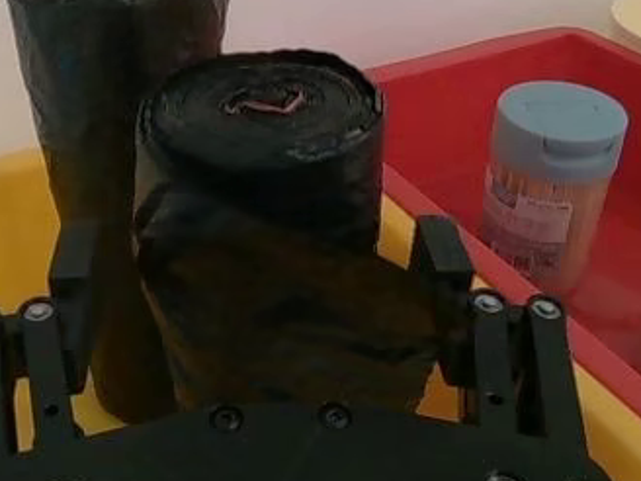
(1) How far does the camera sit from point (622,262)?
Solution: 38.3 cm.
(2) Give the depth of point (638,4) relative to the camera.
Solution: 48.4 cm.
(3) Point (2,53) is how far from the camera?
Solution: 32.1 cm.
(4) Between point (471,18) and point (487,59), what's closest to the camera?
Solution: Point (487,59).
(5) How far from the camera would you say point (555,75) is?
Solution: 43.2 cm.
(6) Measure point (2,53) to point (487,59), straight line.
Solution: 24.1 cm.
